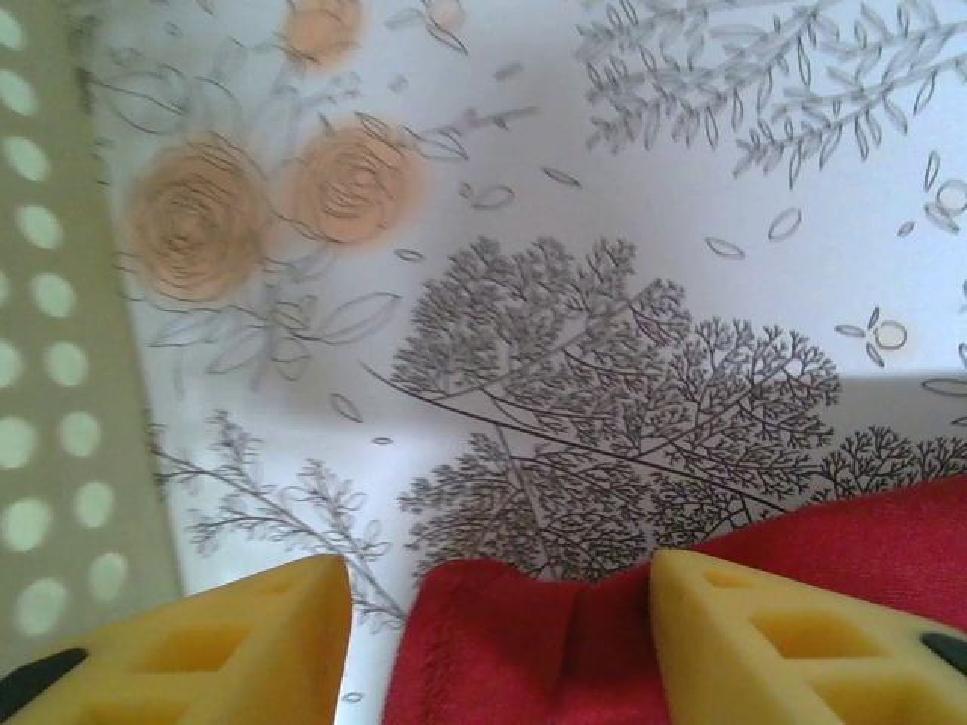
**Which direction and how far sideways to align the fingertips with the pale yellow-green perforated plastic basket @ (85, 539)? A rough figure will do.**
3 in left

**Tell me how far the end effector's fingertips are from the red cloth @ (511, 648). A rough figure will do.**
about 1 in

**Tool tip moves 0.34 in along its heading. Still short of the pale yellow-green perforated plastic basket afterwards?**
yep

